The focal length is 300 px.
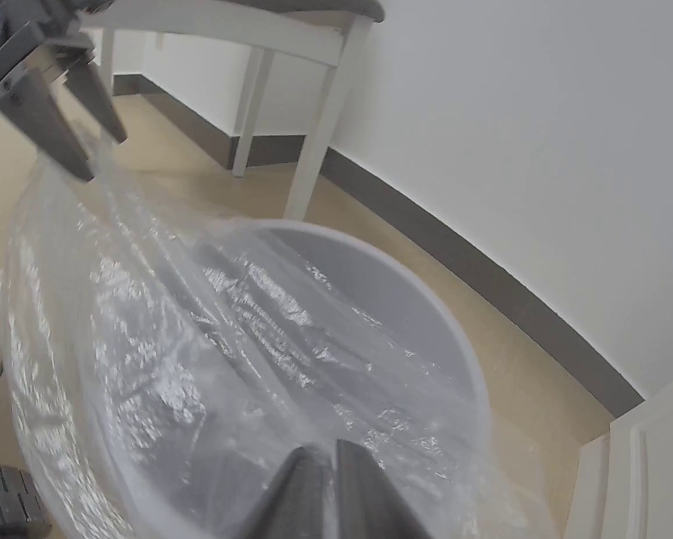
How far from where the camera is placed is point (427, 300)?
0.744 ft

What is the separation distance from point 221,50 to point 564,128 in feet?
2.67

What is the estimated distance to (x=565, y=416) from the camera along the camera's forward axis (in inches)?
19.80

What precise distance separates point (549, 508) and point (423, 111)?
84.2 centimetres

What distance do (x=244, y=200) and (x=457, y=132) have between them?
0.52 meters

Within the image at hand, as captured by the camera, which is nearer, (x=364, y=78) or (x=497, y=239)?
(x=497, y=239)

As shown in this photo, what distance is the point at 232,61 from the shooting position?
0.63m

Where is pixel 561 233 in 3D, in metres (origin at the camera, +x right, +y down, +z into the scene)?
(0.488, -0.083, 0.565)

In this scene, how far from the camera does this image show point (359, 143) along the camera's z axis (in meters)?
0.81

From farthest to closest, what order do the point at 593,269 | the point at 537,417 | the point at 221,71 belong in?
the point at 221,71, the point at 593,269, the point at 537,417

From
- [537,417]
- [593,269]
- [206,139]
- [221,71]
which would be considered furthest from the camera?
[206,139]

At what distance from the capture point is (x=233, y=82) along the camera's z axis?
0.65 metres

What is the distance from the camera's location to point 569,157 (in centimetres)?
50.9

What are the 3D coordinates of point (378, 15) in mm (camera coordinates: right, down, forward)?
(50, -293, 286)

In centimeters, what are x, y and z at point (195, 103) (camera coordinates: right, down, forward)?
(-40.8, -49.3, 77.3)

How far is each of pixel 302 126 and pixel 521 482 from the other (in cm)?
100.2

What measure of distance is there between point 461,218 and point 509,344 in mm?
318

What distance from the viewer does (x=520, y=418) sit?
467 mm

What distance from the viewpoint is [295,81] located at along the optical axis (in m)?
0.74

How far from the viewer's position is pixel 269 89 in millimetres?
694

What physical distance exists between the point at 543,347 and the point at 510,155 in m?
0.46

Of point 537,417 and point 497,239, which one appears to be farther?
point 497,239
